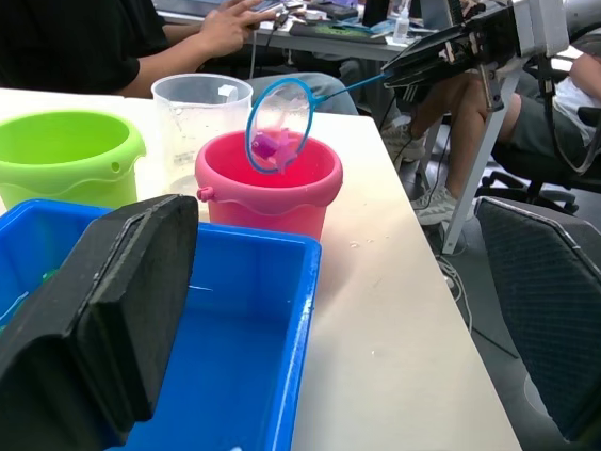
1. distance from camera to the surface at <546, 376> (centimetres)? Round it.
7 centimetres.
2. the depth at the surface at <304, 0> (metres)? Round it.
1.42 metres.
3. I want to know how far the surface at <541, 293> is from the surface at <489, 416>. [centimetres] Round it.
23 centimetres.
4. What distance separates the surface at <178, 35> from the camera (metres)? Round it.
1.08 metres.
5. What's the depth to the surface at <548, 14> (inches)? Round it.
13 inches.
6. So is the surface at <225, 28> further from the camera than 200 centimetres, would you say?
No.
